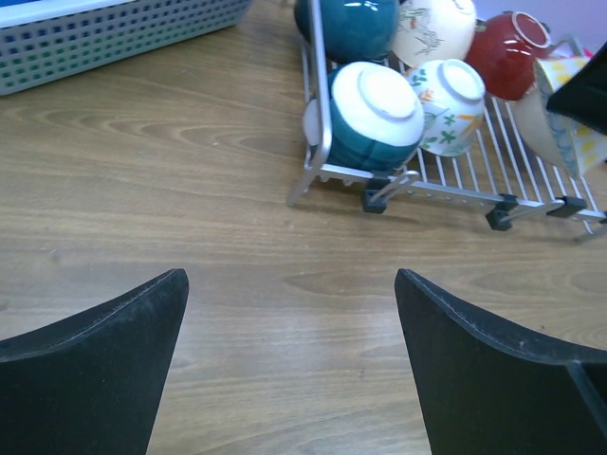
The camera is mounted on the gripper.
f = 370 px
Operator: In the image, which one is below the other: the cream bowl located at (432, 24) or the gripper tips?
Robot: the gripper tips
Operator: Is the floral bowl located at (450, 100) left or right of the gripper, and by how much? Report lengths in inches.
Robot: right 6.1
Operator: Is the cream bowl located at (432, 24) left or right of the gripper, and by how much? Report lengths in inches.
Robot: right 6.0
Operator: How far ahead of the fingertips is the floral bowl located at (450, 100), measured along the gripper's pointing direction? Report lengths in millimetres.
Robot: 263
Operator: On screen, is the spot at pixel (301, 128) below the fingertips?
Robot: no
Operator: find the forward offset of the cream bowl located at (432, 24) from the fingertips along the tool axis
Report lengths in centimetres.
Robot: 37.2
